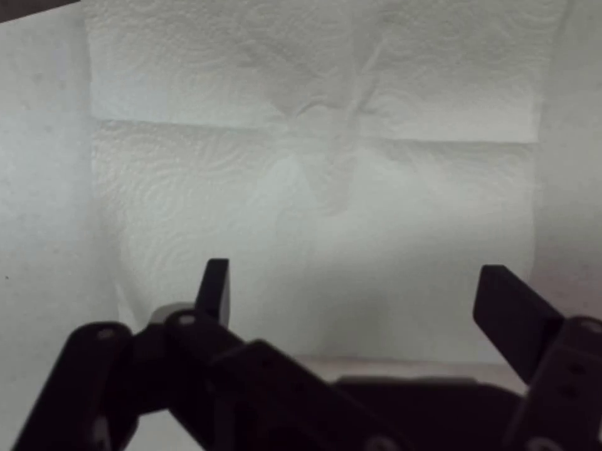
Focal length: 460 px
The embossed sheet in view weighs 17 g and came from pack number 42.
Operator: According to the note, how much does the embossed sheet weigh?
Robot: 17 g
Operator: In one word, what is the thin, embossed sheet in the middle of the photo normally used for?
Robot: Wiping
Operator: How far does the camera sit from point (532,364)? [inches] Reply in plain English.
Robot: Estimated at 5.3 inches.
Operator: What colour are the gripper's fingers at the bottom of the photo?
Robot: The gripper's fingers are black.
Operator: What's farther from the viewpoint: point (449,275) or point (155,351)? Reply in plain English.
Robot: Point (449,275), I'd say.
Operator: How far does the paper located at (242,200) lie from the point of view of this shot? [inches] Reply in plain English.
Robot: Estimated at 9.8 inches.
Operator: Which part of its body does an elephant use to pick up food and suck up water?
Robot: An elephant uses its trunk.
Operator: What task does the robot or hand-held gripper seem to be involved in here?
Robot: It seems to be handling or folding a paper towel laid out on a flat surface.
